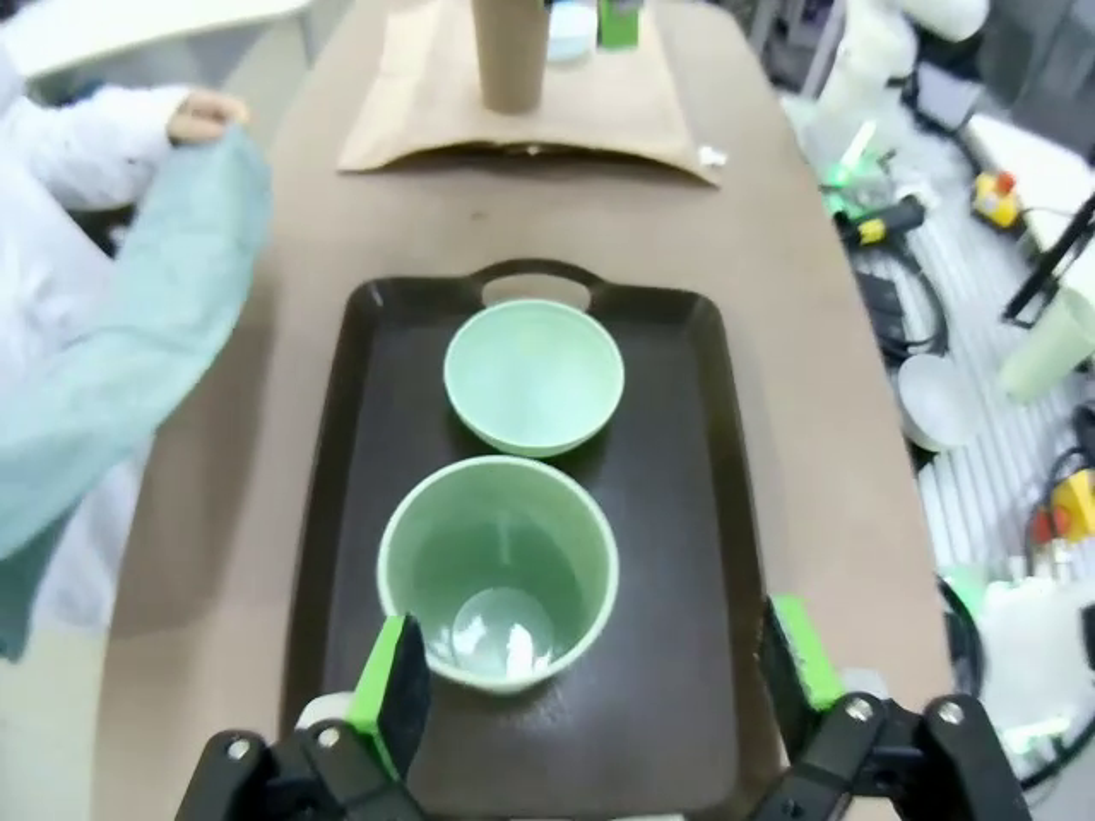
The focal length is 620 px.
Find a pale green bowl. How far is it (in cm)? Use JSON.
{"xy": [532, 375], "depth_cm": 42.9}
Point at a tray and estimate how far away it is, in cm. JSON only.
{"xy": [683, 515], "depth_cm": 40.7}
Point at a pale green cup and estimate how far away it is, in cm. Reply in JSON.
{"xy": [498, 573], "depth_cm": 34.6}
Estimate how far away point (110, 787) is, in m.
0.281
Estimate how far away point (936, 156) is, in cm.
93.6
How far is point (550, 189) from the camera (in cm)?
56.5
